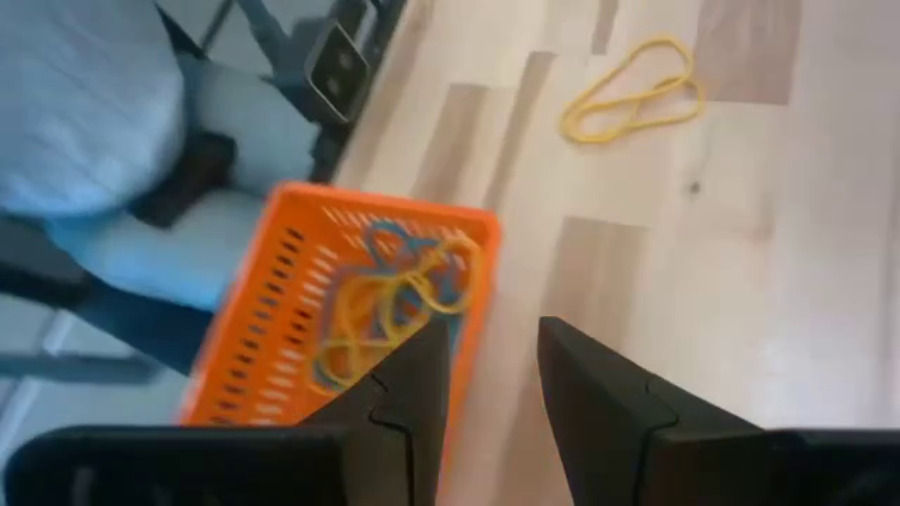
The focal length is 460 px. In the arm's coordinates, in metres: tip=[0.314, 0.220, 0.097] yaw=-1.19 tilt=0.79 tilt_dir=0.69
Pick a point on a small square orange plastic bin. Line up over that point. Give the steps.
Small square orange plastic bin: pixel (248, 391)
Going straight down, the gripper lands at: (545, 383)
Gap right in the image ≈ -0.134 m
Gap up in the image ≈ -0.003 m
Image right, in the arm's axes = (cos(yaw), sin(yaw)) = (cos(-1.19), sin(-1.19)) = (0.372, -0.928)
Image up, in the arm's axes = (-sin(yaw), cos(yaw)) = (0.928, 0.372)
Move = gap right × image right + gap up × image up = -0.134 × (0.372, -0.928) + (-0.003) × (0.928, 0.372) = (-0.053, 0.123) m
Target = tip + move = (0.314, 0.220) + (-0.053, 0.123) = (0.261, 0.343) m
Distance to move = √((-0.053)² + 0.123²) = 0.134 m
Lined up already (within 0.02 m)? 0.134 ≥ 0.02, so no
